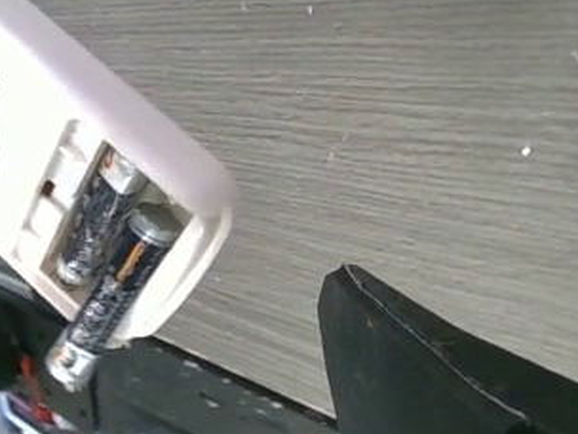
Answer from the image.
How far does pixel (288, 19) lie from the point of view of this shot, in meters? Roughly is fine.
0.32 meters

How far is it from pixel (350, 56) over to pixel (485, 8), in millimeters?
55 millimeters

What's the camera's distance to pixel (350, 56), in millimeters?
307 millimeters

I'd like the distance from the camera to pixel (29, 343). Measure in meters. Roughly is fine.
0.53 meters

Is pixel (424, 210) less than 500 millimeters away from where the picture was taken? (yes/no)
yes

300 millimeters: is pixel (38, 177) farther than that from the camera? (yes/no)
no

